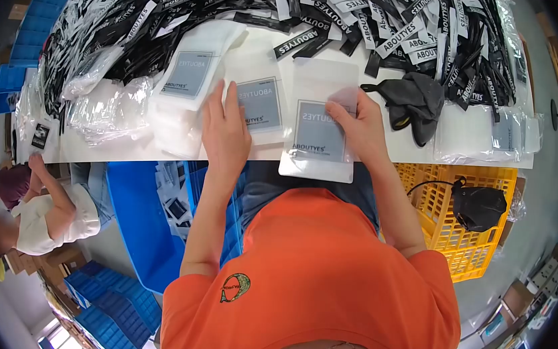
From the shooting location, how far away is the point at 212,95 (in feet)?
1.028

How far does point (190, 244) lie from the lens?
35.6 centimetres

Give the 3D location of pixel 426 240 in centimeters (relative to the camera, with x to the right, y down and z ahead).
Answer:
(46.7, 20.9, 50.0)

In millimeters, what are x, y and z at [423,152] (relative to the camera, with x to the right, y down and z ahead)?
(299, -43, 348)

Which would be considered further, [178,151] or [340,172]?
[178,151]

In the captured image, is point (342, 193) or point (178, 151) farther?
point (342, 193)

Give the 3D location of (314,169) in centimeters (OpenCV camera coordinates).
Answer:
(5.8, -0.8, 33.2)

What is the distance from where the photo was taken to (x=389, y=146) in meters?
0.357

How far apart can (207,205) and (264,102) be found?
0.706 feet

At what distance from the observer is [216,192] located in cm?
33.9

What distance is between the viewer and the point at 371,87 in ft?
1.103

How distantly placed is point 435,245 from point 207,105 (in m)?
0.691

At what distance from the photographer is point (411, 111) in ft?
1.058

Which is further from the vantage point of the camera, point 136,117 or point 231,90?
point 136,117

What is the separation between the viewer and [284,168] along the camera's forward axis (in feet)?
1.095

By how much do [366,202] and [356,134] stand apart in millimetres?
233

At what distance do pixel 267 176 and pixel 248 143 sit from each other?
205mm

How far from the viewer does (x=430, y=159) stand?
13.65 inches

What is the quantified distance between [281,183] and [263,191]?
0.167 feet

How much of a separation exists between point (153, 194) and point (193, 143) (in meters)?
0.673

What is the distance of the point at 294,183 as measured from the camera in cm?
52.3
